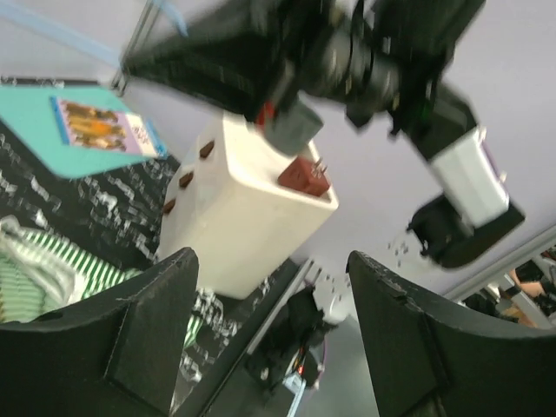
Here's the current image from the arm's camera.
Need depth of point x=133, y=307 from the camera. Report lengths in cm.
8.2 cm.
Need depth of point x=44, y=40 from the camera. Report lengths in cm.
71.3 cm.
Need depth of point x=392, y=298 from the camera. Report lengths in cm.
9.7 cm.
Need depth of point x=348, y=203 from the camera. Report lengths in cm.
84.7 cm.
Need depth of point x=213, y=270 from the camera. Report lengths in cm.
61.0 cm.
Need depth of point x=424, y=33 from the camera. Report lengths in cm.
23.5 cm.
